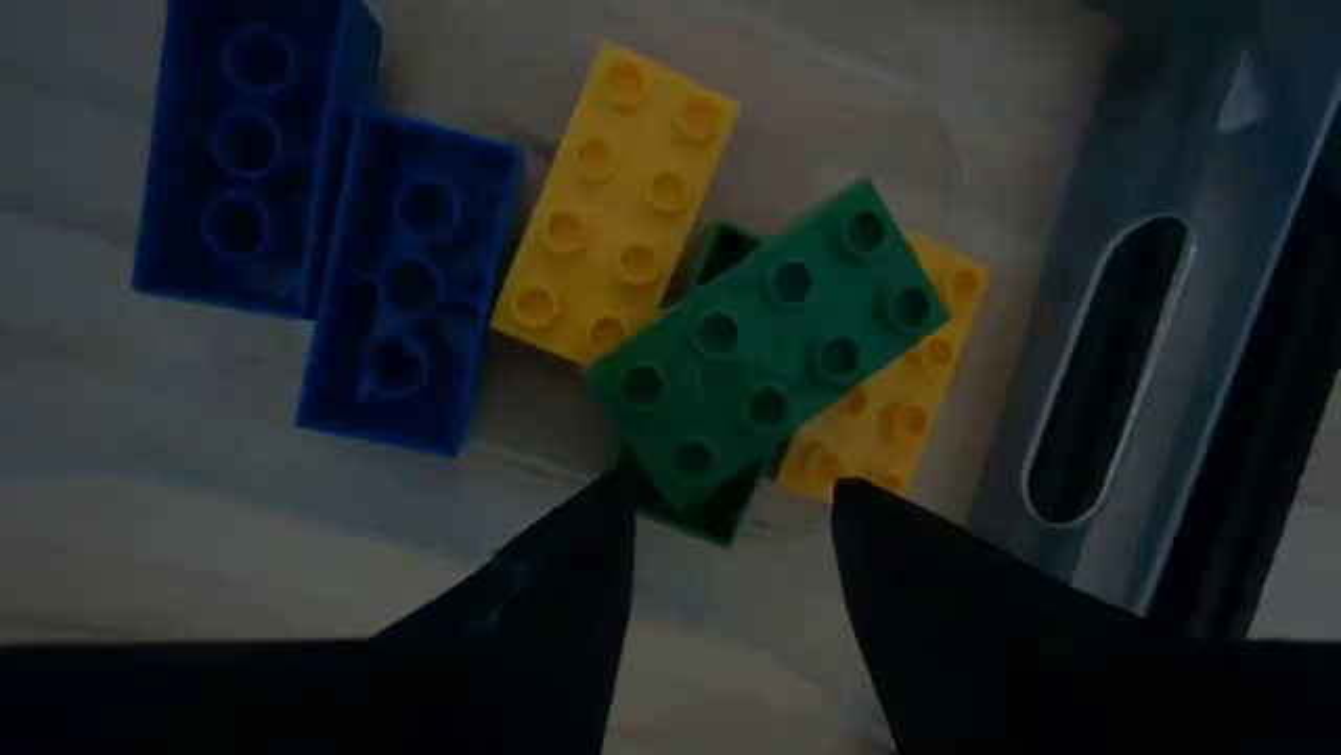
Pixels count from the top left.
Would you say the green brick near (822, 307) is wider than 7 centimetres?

no

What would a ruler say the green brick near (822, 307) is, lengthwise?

~6.4 centimetres

